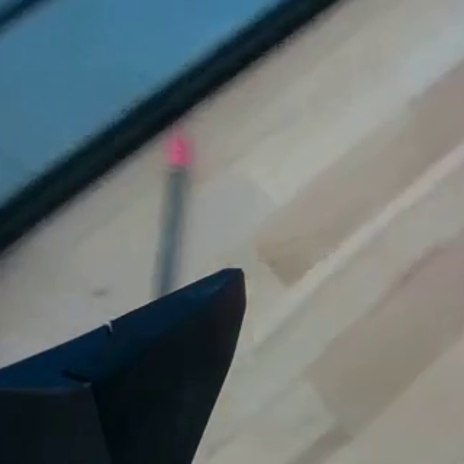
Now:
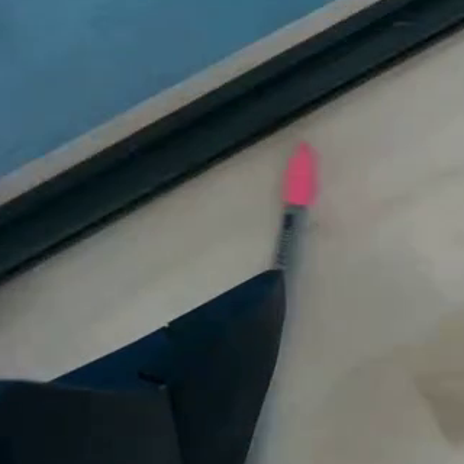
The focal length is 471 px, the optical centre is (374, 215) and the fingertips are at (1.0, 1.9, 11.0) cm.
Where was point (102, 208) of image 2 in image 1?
[59, 192]
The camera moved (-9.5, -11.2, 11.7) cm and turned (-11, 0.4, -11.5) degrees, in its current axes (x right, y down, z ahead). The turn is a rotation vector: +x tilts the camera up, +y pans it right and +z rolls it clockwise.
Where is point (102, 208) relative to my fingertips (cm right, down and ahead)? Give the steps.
Match in image 1: (59, 192)
Lens distortion: small
Corrected for the turn = (59, 192) rotated by (11, -0.4, 11.5) degrees = (62, 33)
Parallax in y = 33 - 208 = -175 px
Pixels from centre = 33 - 215 = -182 px
Depth = (focal length * move down - pixels from centre * move ahead) / parallax = (471 * (-11.2) - (-182) * 11.7) / (-175) = (-5275.2 - (-2129.4)) / (-175) = -3145.8 / (-175) = 18.0 cm
Right of the camera = (x - centre x) * depth / focal length = (102 - 374) * 18.0 / 471 = -10.4 cm
Down from the camera = (y - centre y) * depth / focal length = (208 - 215) * 18.0 / 471 = -0.3 cm
Offset = (right, down, depth) - fingertips = (-10.4, -0.3, 18.0) - (1.0, 1.9, 11.0) = (-11.4, -2.2, 7.0) cm
Between the fingers? no
